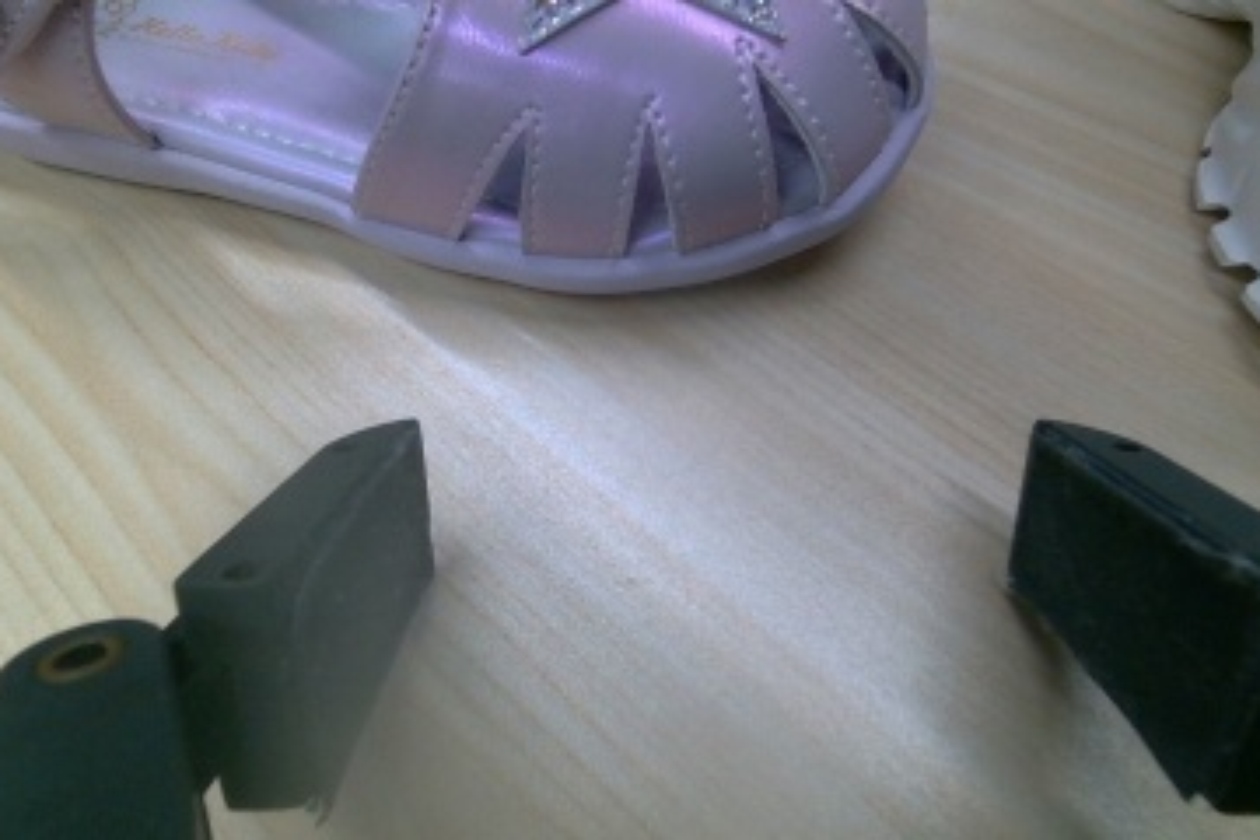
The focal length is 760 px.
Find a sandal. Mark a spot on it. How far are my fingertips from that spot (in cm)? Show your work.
Where the fingertips would meet: pixel (713, 463), depth ≈ 11.2 cm
Sandal: pixel (558, 145), depth ≈ 10.4 cm
Forward = object depth - fingertip depth = 10.4 - 11.2 = -0.8 cm
Right of the fingertips ≈ -2.2 cm
Down from the fingertips ≈ -4.4 cm
Distance = sqrt(forward^2 + right^2 + down^2) = sqrt((-0.8)^2 + (-2.2)^2 + (-4.4)^2) = 5.0 cm
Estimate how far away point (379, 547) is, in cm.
7.6
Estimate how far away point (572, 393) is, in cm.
11.7
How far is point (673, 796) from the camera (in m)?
0.090
